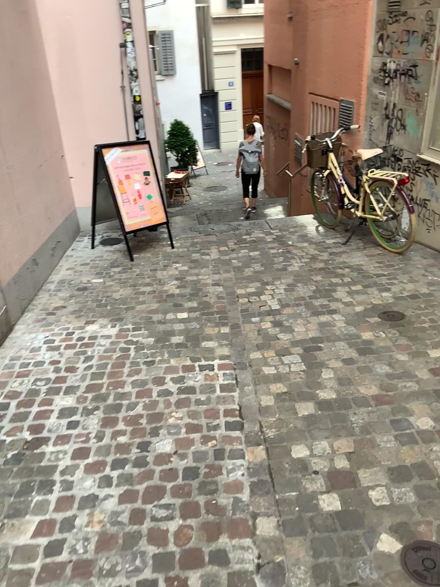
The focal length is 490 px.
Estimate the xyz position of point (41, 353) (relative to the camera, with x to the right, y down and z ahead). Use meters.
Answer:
(-1.16, 0.43, 3.18)

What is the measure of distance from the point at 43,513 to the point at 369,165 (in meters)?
3.99

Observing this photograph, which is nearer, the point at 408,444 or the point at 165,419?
the point at 408,444

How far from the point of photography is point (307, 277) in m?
4.22

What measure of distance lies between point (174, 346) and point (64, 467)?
118 centimetres

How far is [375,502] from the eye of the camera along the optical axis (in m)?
1.89

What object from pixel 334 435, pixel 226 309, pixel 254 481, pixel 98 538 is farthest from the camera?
pixel 226 309

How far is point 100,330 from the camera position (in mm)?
3447

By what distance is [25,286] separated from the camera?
12.4ft

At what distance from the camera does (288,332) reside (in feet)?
10.8

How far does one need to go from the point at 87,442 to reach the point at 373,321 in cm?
203

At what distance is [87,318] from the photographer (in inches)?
143

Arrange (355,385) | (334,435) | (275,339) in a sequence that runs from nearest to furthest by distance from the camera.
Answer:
(334,435) < (355,385) < (275,339)

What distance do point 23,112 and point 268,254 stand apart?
2.54 metres

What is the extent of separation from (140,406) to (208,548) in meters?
0.99

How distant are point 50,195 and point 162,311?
6.29 ft

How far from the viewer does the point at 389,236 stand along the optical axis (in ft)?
15.1

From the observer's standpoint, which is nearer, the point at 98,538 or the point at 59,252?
the point at 98,538

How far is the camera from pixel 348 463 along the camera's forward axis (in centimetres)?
210

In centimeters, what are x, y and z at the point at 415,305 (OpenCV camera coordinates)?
(141, 13, 352)

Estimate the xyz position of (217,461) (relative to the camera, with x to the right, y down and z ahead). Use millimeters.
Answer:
(-6, 778, 2184)

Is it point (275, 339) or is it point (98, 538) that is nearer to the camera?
point (98, 538)

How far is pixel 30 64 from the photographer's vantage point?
4590 millimetres
